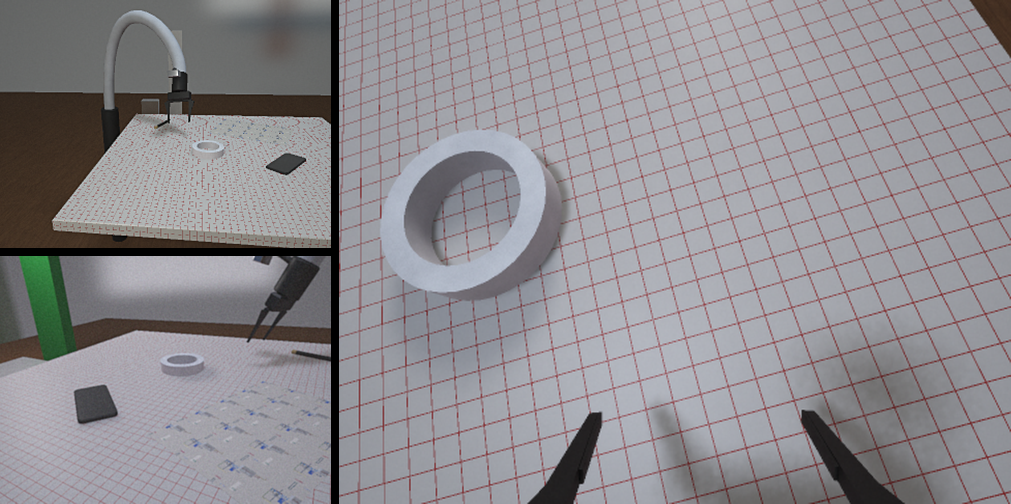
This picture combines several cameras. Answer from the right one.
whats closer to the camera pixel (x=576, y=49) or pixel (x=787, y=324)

pixel (x=787, y=324)

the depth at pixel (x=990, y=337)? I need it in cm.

20.7 cm

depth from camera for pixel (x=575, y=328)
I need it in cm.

23.9 cm

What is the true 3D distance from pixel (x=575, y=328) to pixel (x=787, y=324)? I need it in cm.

12.1 cm

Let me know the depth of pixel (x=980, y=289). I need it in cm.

21.4 cm

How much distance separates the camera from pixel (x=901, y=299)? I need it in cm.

21.9 cm

